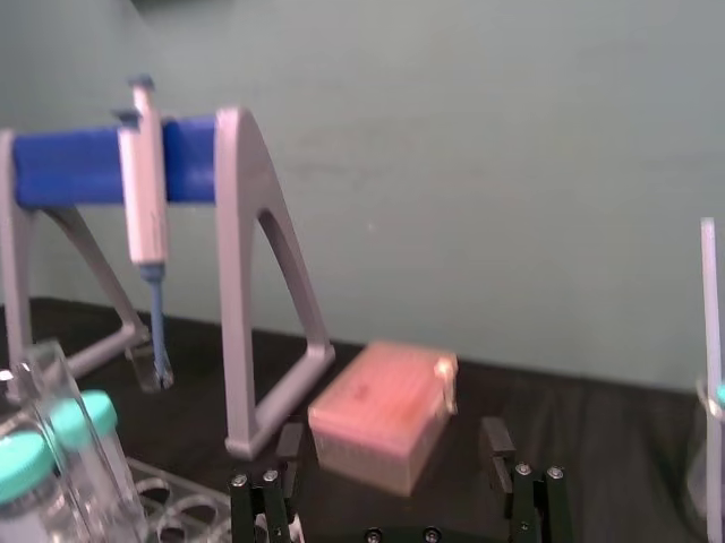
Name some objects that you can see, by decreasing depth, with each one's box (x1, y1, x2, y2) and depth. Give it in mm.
- pipette stand: [0, 107, 334, 458], 336 mm
- pink pipette tip box: [308, 342, 458, 495], 325 mm
- clear test tube: [50, 390, 146, 541], 243 mm
- clear test tube: [0, 431, 88, 543], 218 mm

